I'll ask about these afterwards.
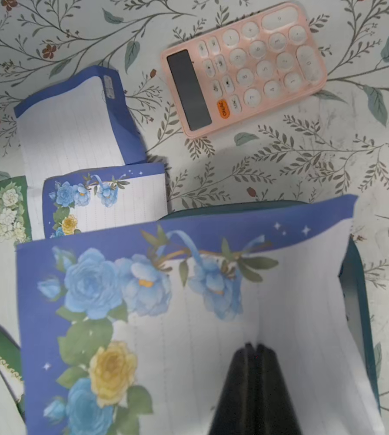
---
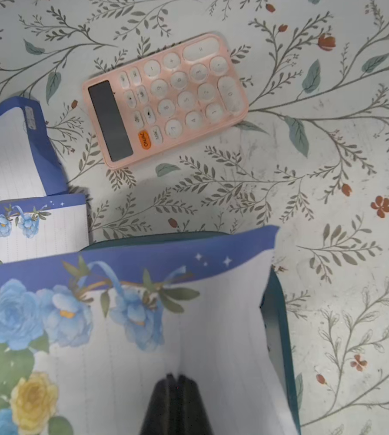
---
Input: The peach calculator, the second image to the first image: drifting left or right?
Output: right
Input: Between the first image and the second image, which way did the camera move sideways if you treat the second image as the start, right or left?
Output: left
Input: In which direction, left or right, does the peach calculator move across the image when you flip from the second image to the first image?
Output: right
